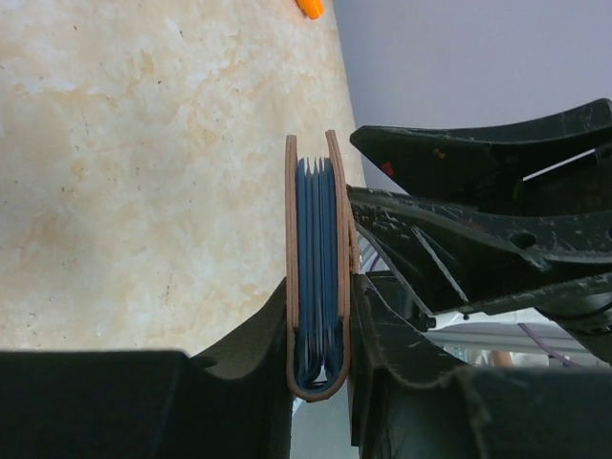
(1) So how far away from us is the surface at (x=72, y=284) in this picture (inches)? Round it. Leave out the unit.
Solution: 11
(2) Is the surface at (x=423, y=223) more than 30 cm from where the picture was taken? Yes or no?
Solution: No
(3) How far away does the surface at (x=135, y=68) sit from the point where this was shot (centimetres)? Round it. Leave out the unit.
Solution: 34
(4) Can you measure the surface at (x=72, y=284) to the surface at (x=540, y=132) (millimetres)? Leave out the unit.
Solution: 300
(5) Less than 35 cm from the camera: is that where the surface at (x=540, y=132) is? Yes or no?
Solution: Yes
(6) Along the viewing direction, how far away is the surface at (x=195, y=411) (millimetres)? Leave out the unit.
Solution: 42
